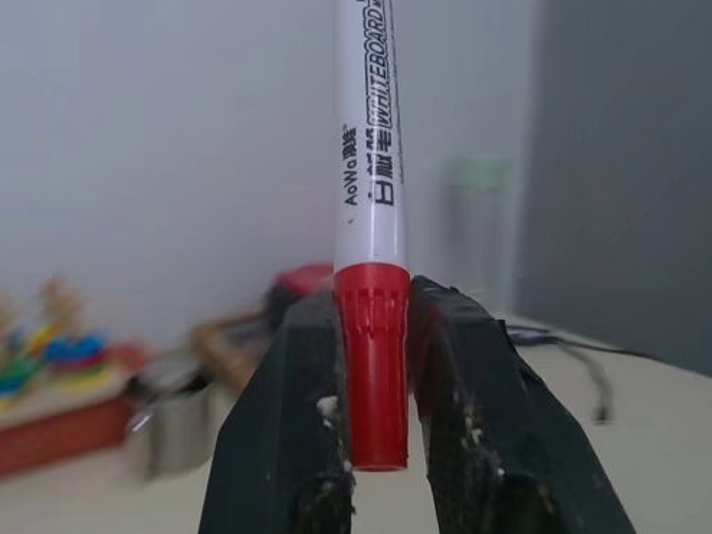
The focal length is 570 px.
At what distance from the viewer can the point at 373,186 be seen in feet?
0.354

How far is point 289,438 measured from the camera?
0.062 meters

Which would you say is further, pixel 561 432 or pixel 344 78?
pixel 344 78

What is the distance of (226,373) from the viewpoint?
0.603 meters

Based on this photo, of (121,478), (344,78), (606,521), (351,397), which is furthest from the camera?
(121,478)

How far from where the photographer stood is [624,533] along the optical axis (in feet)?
0.189

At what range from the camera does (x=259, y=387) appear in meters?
0.070

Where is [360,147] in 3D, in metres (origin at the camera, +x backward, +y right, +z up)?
(-0.112, 0.001, 0.024)

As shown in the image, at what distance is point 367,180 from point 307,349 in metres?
0.044

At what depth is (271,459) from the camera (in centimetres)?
6.0

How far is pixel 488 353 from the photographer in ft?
0.245

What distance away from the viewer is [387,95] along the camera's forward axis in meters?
0.120

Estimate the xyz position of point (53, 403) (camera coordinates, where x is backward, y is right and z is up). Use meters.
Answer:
(-0.445, -0.243, -0.110)

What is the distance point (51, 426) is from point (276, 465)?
18.44 inches

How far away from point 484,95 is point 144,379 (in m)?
0.676

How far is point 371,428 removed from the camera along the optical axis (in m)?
0.087

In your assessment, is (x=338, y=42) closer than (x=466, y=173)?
Yes

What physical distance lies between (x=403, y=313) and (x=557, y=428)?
36 mm

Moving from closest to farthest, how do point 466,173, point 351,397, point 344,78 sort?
point 351,397 → point 344,78 → point 466,173

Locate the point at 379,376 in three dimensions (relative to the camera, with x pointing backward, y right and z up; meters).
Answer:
(-0.091, 0.004, -0.017)

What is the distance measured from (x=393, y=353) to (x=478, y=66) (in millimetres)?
863

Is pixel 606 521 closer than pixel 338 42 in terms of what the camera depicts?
Yes

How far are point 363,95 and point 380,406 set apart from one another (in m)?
0.065
